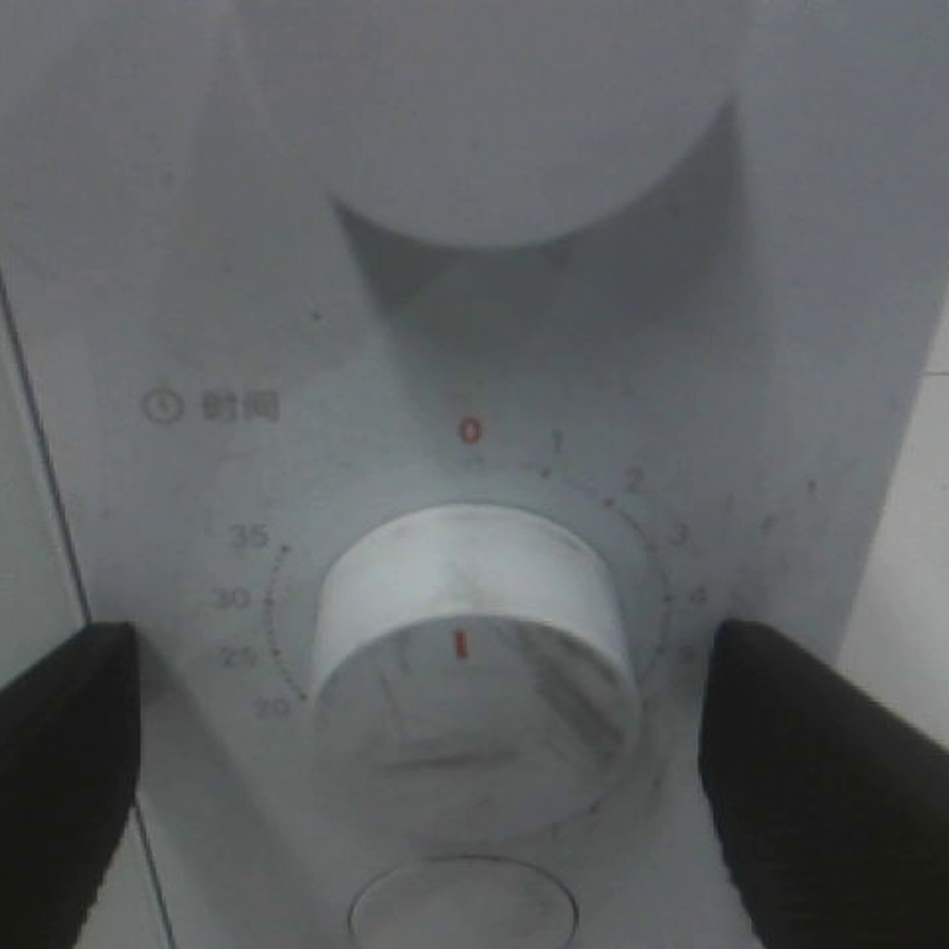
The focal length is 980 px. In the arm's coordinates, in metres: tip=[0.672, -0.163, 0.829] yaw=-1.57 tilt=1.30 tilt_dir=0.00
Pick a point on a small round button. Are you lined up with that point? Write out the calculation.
Small round button: pixel (457, 914)
Where the gripper would land, going straight down: (426, 693)
Gap right in the image ≈ 0.005 m
Gap up in the image ≈ 0.000 m
Image right, in the arm's axes = (cos(yaw), sin(yaw)) = (cos(-1.57), sin(-1.57)) = (0.001, -1.000)
Image up, in the arm's axes = (-sin(yaw), cos(yaw)) = (1.000, 0.001)
Move = gap right × image right + gap up × image up = 0.005 × (0.001, -1.000) + 0.000 × (1.000, 0.001) = (0.000, -0.005) m
Target = tip + move = (0.672, -0.163) + (0.000, -0.005) = (0.672, -0.168) m
Length of the move = √(0.000² + (-0.005)²) = 0.005 m
Lined up (within 0.02 m)? 0.005 < 0.02, so yes
